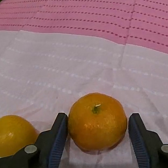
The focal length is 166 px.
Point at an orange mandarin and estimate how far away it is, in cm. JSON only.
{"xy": [97, 125], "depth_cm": 9.4}
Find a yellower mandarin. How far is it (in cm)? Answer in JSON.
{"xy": [10, 134], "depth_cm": 9.2}
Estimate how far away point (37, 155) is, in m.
0.072
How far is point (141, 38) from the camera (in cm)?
18.6
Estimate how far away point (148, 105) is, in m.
0.132
